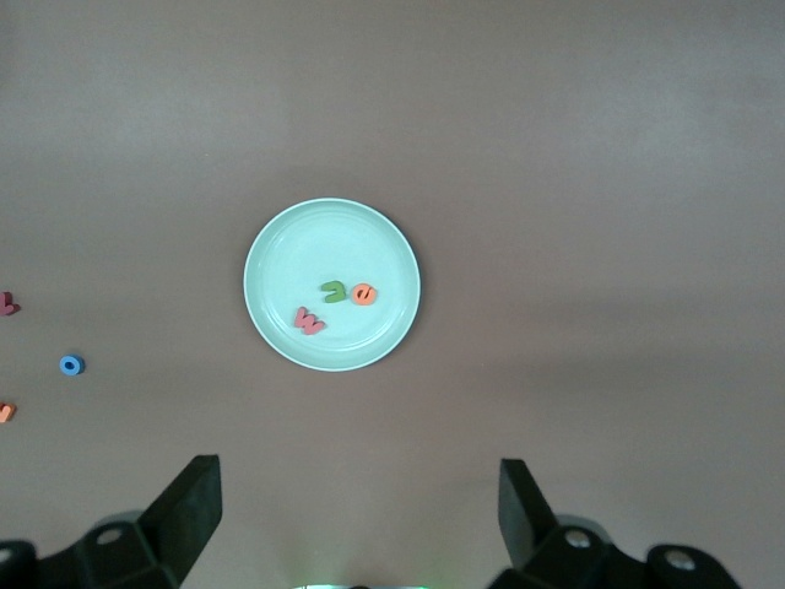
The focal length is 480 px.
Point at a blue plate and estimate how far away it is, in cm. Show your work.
Pixel: (323, 239)
Edge pixels: (293, 206), (370, 362)
Size in the image = √((370 - 293)² + (362 - 206)²) = 174 px
True size ≈ 19.7 cm
Distance = focal length × true size / size in the image = 480 × 19.7 / 174 = 54.3 cm
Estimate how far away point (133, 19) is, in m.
0.50
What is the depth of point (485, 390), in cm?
58.3
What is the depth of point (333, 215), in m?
0.53
